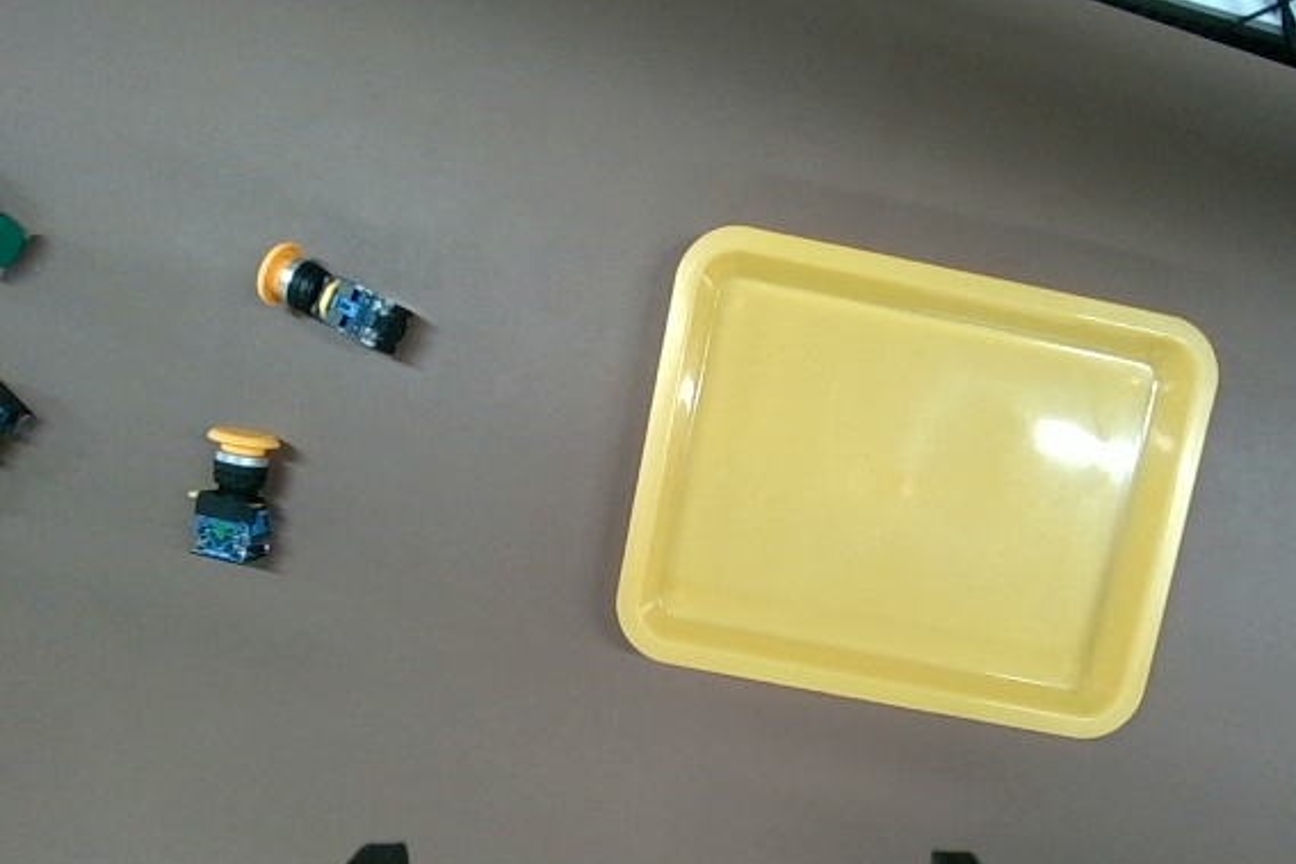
the yellow tray seen at column 658, row 536 width across: 333 mm
depth at the yellow tray seen at column 658, row 536: 539 mm
